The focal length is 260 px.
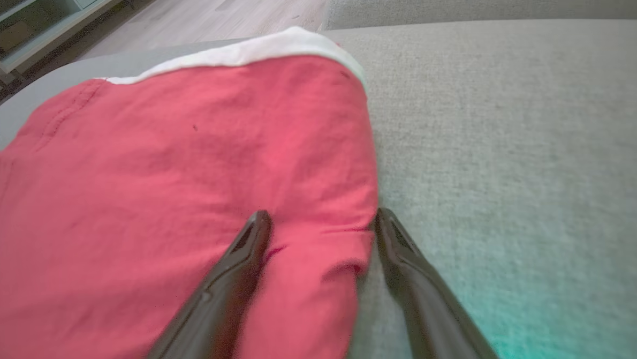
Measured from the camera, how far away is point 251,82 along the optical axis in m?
0.12

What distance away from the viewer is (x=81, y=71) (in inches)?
12.65

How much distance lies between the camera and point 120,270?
83 millimetres

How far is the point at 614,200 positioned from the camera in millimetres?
79

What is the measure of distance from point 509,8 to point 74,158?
17.05 inches

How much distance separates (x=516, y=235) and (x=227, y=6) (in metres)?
1.77

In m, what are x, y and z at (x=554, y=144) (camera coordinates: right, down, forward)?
(0.088, -0.013, 0.097)

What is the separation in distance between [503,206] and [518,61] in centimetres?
9.4

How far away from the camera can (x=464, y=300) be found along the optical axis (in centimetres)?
7.2

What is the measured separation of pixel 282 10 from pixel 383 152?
1.38 meters

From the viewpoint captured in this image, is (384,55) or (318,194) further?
(384,55)

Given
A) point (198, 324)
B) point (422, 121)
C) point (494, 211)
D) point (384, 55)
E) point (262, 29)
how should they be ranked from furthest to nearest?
point (262, 29)
point (384, 55)
point (422, 121)
point (494, 211)
point (198, 324)

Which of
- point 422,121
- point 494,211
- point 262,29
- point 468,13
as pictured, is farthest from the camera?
point 262,29

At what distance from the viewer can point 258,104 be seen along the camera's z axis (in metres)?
0.11

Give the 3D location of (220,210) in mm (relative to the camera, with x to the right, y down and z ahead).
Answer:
(-37, 12, 99)

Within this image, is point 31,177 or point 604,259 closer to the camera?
point 604,259

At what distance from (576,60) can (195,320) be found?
0.19 metres

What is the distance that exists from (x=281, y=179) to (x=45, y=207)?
9.1 centimetres

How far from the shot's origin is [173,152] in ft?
0.35

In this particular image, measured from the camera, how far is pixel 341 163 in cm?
9.4

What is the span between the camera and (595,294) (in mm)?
66

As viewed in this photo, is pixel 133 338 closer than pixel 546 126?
Yes

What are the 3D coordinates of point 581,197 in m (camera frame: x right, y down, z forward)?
(0.085, 0.006, 0.082)
